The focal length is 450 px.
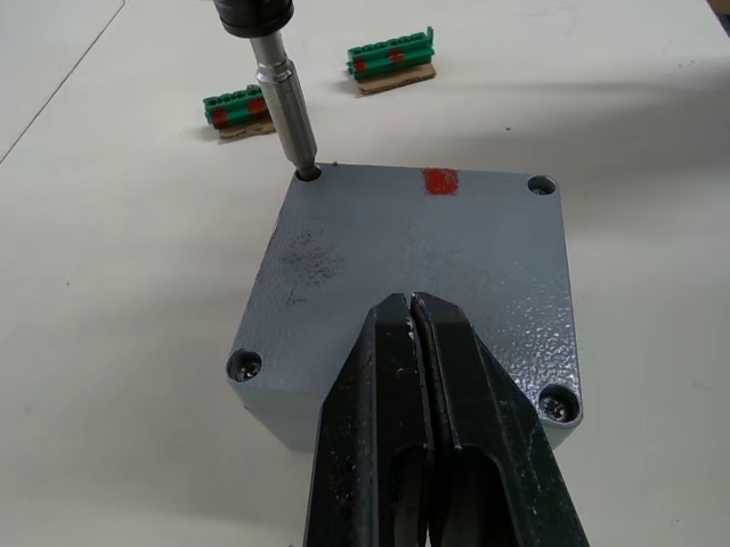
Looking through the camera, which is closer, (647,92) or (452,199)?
(452,199)

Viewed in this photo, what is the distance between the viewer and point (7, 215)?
212 millimetres

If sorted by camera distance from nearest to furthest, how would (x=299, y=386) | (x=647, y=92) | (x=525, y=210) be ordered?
1. (x=299, y=386)
2. (x=525, y=210)
3. (x=647, y=92)

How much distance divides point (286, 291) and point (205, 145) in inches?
6.02

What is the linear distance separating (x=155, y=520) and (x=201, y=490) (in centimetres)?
1.5

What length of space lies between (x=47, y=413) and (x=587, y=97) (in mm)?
281

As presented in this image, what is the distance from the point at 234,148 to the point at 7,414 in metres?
0.148

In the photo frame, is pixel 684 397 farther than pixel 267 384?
Yes

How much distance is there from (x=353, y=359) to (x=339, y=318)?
26 millimetres

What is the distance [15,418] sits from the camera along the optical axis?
15.5 centimetres

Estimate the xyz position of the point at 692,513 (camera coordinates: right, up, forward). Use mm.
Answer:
(93, -69, 126)

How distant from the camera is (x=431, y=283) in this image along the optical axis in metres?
0.111

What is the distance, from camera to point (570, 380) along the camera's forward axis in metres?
0.095

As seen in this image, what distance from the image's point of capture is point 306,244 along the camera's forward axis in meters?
0.120

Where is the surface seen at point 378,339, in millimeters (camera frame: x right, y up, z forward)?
(2, -12, 82)

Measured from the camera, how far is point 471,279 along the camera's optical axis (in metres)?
0.111

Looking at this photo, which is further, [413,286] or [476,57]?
[476,57]

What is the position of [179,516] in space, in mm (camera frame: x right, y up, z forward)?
(-56, -74, 133)

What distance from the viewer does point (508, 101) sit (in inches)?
9.25

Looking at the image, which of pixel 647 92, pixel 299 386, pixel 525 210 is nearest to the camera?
pixel 299 386

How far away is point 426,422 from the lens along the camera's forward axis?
0.062 metres

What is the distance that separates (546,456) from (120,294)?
0.176 meters

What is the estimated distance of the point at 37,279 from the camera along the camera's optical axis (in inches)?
7.45
